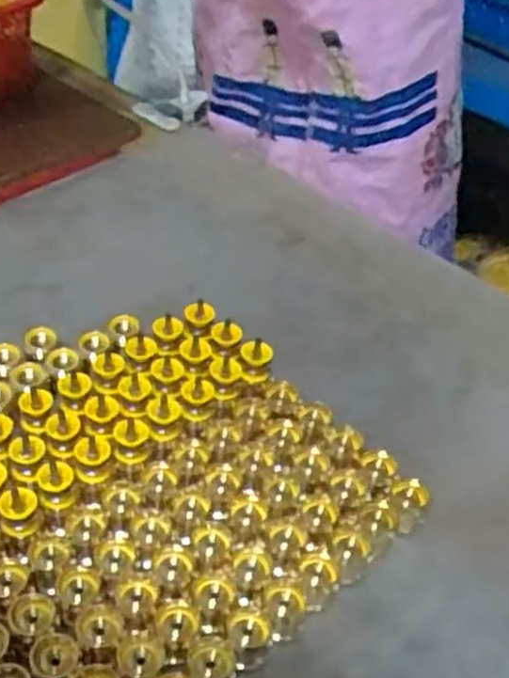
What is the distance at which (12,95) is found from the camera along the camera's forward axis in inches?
35.72

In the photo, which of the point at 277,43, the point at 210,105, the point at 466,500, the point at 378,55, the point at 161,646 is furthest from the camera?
the point at 210,105

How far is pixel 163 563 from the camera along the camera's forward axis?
1.537ft

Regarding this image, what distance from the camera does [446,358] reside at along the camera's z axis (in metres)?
0.686

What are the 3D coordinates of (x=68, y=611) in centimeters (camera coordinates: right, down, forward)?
(-11.5, 16.8, 43.4)

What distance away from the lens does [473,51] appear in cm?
125.7

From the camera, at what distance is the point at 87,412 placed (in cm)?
52.8

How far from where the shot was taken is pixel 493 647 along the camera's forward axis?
48.9 cm

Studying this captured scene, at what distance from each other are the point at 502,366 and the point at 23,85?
63.2 centimetres

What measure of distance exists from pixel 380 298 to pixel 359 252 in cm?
7.4

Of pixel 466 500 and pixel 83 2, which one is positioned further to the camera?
pixel 83 2

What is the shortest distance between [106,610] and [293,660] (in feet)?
0.408

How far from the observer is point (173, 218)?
0.773 metres

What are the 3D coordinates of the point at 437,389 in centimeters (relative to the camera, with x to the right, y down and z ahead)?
(15.8, 4.6, 66.1)

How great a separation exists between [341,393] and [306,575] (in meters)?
0.211

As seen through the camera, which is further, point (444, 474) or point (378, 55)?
point (378, 55)

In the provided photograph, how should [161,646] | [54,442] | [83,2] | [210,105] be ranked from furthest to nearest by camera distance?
[83,2]
[210,105]
[54,442]
[161,646]

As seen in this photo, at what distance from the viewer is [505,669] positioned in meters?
0.479

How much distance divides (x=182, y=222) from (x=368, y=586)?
420mm

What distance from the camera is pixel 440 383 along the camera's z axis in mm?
666

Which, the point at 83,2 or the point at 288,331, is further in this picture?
the point at 83,2

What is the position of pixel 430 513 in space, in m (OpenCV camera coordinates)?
(0.131, 0.132, 0.556)

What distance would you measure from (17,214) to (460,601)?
1.825ft
